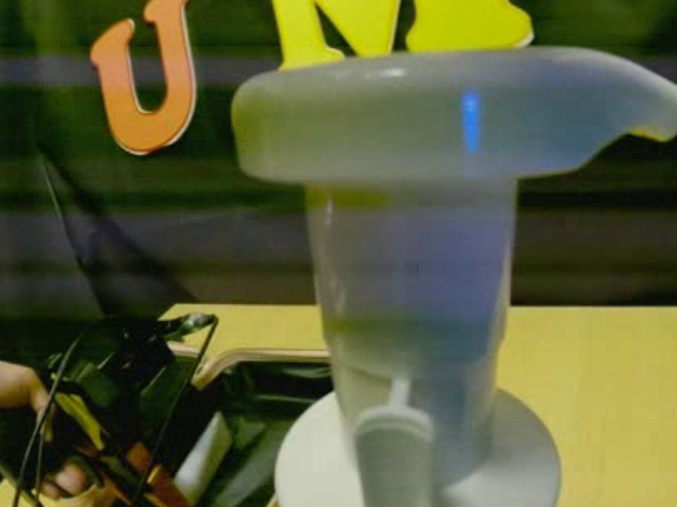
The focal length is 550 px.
Euclidean the white pump bottle at pixel (420, 482)–the point at (293, 296) = 87.9 cm
Euclidean the point at (371, 303)–the point at (311, 469) = 3.9 cm
Euclidean the point at (444, 293)–the point at (533, 22) = 66.7 cm
Euclidean the point at (647, 35)–the point at (451, 418) = 68.7 cm
distance from camera to the point at (533, 22) = 59.4 cm
